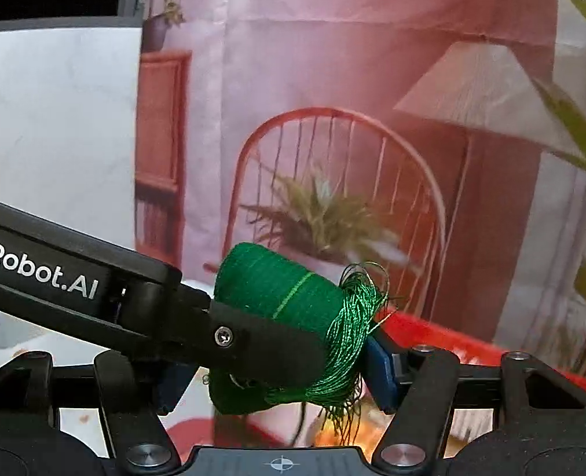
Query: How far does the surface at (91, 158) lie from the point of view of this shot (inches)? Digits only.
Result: 45.1
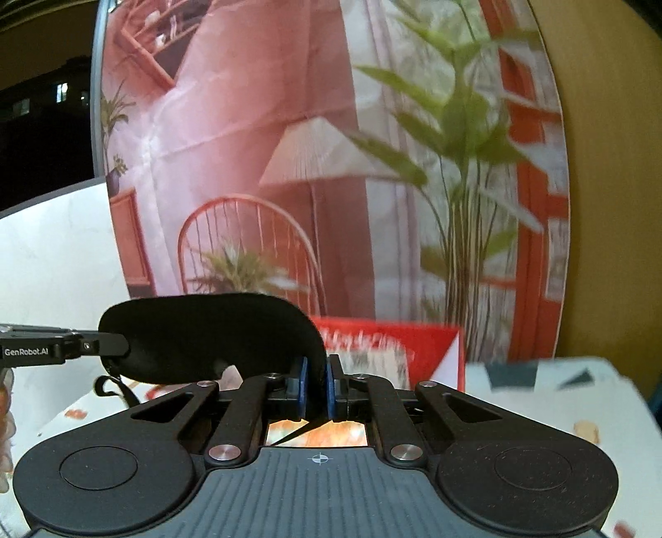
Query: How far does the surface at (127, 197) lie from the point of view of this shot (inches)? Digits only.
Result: 32.6
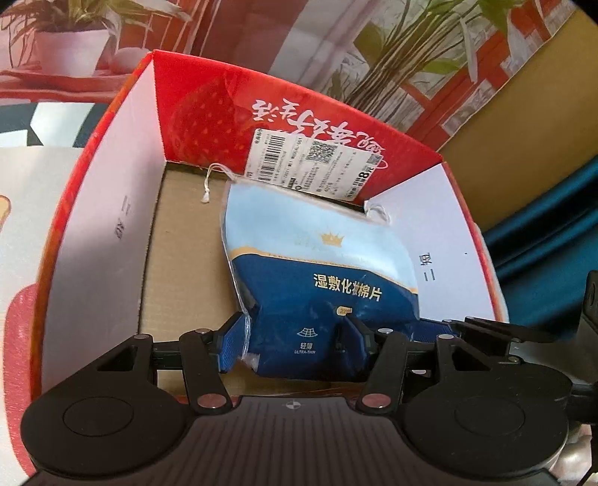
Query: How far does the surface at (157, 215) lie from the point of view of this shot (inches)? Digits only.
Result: 8.1
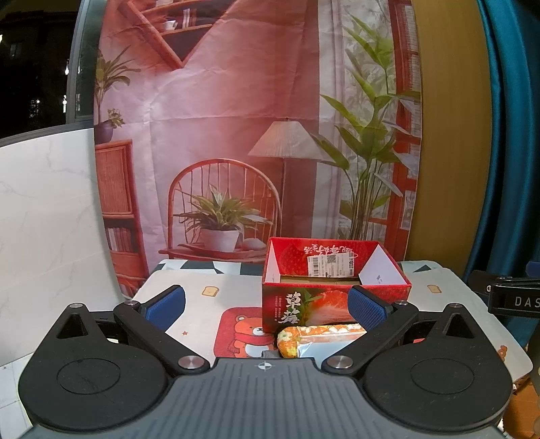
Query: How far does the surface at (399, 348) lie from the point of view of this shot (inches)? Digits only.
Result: 2.4
